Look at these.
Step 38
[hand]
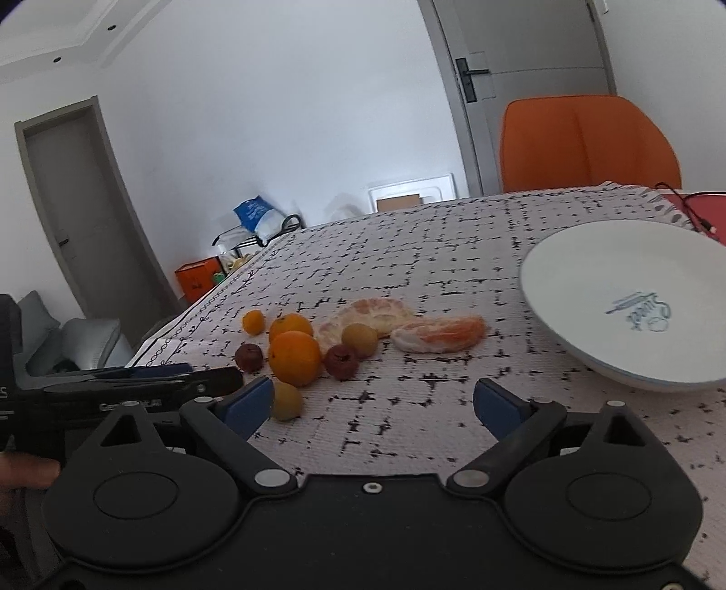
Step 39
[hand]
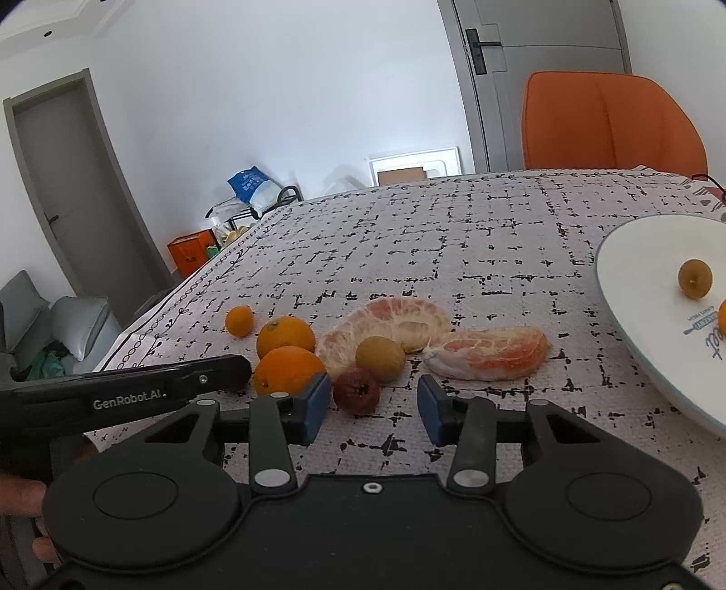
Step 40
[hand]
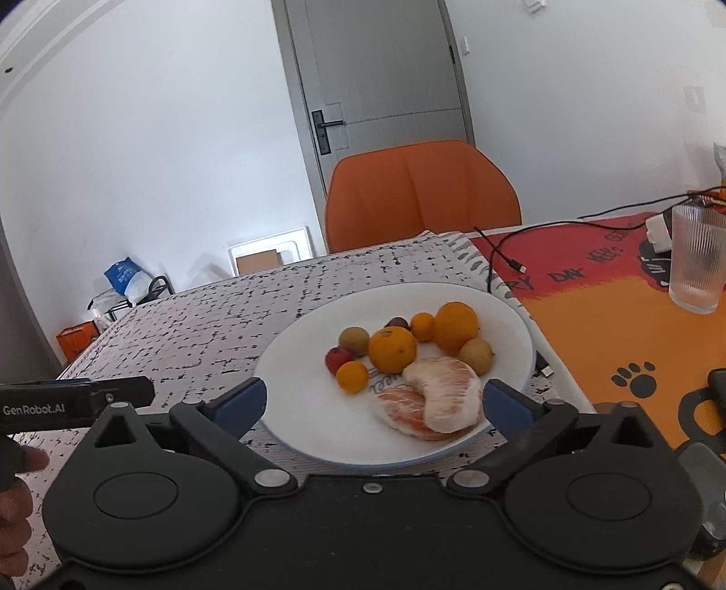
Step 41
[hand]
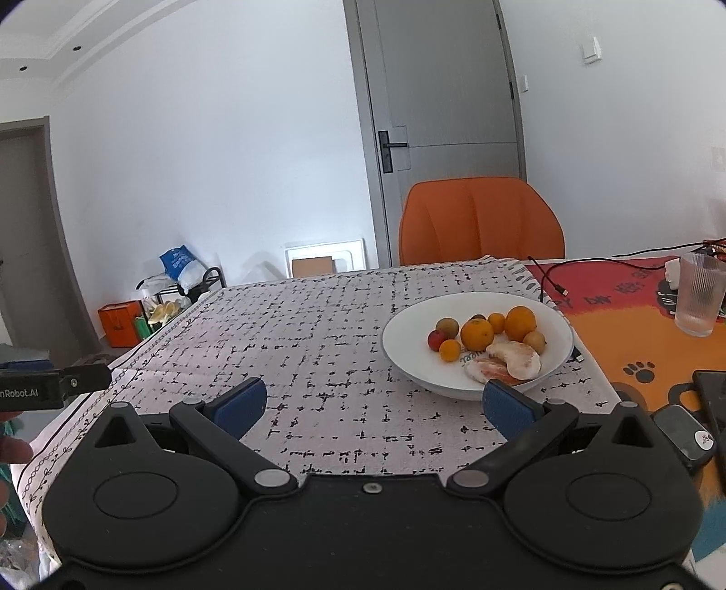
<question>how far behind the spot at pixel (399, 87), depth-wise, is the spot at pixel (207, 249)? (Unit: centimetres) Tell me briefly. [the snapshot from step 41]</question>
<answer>Roughly 43.0 cm.</answer>
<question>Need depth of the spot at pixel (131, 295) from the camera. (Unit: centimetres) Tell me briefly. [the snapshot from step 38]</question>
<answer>About 220.0 cm.</answer>
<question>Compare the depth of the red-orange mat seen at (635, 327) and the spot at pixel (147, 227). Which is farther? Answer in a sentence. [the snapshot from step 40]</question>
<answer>I think the spot at pixel (147, 227).</answer>
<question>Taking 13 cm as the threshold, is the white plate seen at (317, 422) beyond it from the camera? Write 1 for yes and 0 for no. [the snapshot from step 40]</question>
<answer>1</answer>
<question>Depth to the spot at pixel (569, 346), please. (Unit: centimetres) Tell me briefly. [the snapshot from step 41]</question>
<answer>Somewhere near 28.8 cm.</answer>
